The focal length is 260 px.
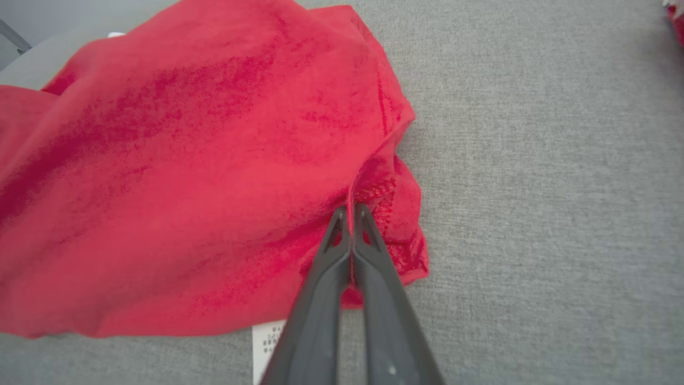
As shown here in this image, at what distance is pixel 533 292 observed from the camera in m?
0.10

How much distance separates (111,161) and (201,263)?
7.8 centimetres

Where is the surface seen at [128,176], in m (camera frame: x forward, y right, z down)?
(0.136, -0.113, -0.008)

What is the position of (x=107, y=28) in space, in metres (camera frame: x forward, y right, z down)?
(0.326, -0.306, -0.213)

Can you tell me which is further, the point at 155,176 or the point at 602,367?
the point at 155,176

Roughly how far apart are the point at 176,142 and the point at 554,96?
0.21m

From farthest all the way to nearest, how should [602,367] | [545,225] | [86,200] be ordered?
[86,200]
[545,225]
[602,367]

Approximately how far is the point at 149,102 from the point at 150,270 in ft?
0.28

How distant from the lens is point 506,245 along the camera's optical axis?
111 millimetres

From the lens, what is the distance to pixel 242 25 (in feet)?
0.48

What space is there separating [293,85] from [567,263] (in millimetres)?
151

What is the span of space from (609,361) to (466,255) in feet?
0.20

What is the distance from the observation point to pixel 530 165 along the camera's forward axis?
0.409 feet

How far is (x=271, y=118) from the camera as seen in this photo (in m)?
0.14

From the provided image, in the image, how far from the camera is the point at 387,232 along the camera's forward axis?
109 mm

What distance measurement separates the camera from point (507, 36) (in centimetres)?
17.2

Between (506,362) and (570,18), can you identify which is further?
(570,18)

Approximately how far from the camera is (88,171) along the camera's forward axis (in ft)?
0.44

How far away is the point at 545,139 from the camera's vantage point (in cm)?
13.0

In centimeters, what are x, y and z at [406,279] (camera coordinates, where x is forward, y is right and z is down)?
(10.9, 2.7, 3.7)

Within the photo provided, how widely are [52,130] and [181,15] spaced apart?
0.09 m

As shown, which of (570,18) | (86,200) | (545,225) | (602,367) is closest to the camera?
(602,367)

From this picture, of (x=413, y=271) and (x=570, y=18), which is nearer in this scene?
(x=413, y=271)
